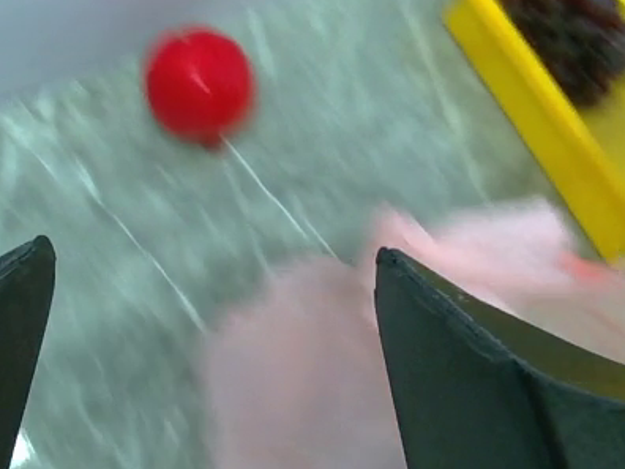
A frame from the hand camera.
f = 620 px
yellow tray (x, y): 531,119
